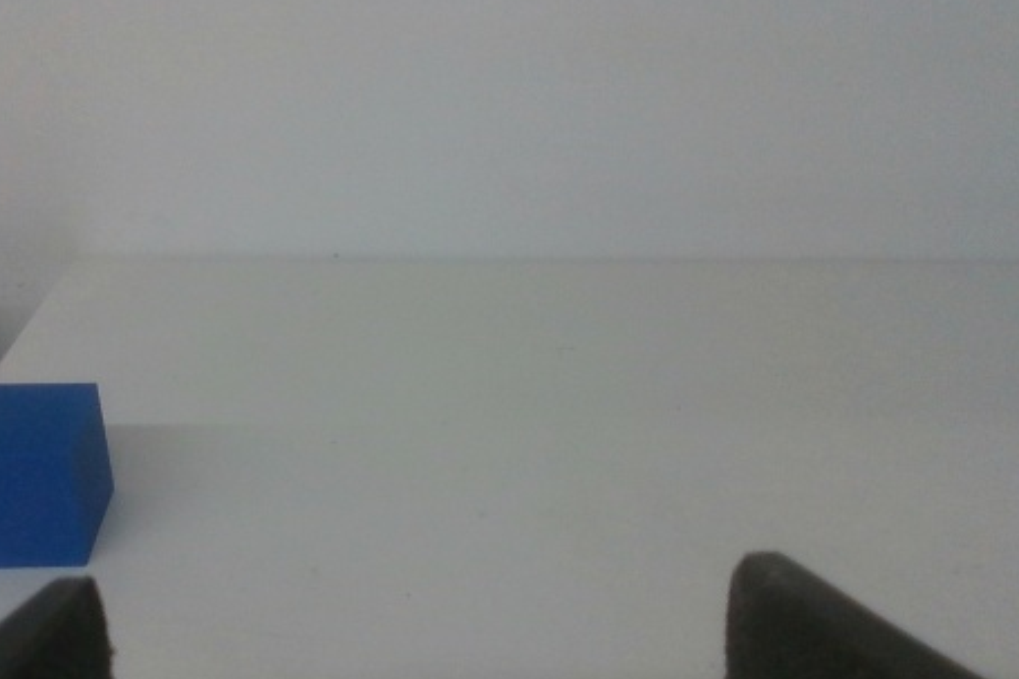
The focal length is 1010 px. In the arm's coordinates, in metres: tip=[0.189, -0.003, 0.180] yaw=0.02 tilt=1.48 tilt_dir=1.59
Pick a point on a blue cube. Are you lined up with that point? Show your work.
Blue cube: at (19, 456)
Spot straight below the gripper: below the picture
Offset right in the picture: about -0.135 m
Offset up in the picture: about 0.219 m
Picture right, in the arm's axes = (cos(yaw), sin(yaw)) = (cos(0.02), sin(0.02)) = (1.000, 0.020)
Picture up, in the arm's axes = (-sin(yaw), cos(yaw)) = (-0.020, 1.000)
Move = offset right * picture right + offset up * picture up = -0.135 * (1.000, 0.020) + 0.219 * (-0.020, 1.000) = (-0.139, 0.216) m
Target = tip + move = (0.189, -0.003) + (-0.139, 0.216) = (0.050, 0.213) m
Distance to move = sqrt((-0.139)^2 + 0.216^2) = 0.257 m
Lined up (within 0.02 m)? 0.257 >= 0.02, so no
